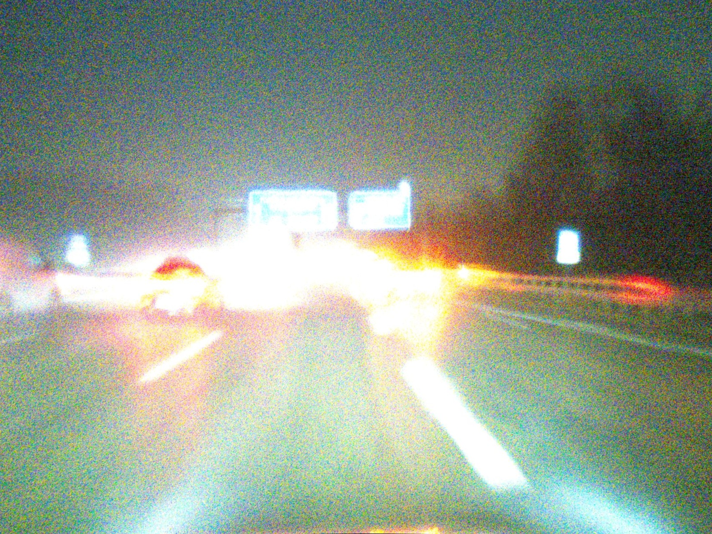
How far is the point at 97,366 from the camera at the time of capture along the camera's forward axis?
10.9 meters

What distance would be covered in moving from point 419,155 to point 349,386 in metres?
69.3

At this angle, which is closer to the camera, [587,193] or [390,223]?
[587,193]

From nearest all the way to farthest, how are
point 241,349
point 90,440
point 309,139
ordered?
point 90,440, point 241,349, point 309,139

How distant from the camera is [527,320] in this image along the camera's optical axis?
3181 cm

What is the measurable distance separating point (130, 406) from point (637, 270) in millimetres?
28567

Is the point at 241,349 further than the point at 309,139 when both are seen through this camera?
No

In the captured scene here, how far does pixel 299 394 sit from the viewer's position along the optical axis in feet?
29.0

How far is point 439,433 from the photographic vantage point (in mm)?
6806

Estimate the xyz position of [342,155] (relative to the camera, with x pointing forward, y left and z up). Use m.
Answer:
(76.88, 1.43, 11.37)

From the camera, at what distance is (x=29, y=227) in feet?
110

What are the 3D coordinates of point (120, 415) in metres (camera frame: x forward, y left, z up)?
(7.41, 2.41, -1.46)

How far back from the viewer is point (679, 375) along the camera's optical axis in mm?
10511

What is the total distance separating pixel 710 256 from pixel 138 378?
2249cm

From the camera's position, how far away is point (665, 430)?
6935 mm

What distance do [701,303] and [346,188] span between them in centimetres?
5940

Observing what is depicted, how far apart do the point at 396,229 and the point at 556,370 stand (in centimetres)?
6693

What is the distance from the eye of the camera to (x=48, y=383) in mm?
9140

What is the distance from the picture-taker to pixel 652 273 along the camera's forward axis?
32.4 meters

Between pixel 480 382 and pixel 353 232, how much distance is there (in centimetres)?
6815

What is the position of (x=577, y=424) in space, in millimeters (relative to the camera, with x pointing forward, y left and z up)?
(7188, -2220, -1504)

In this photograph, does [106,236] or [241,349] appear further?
[106,236]

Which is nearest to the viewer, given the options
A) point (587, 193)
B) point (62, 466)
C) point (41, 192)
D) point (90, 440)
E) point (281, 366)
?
point (62, 466)
